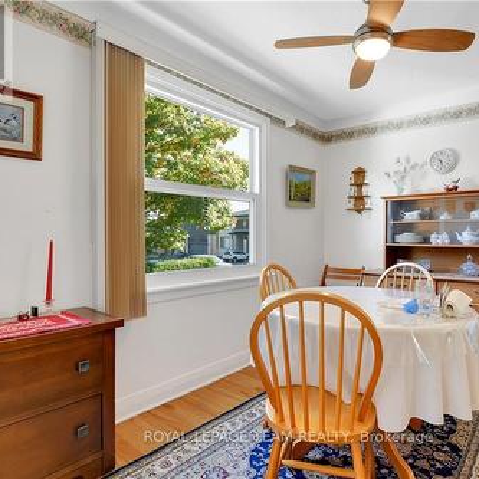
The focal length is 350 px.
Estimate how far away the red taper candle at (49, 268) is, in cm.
185.6
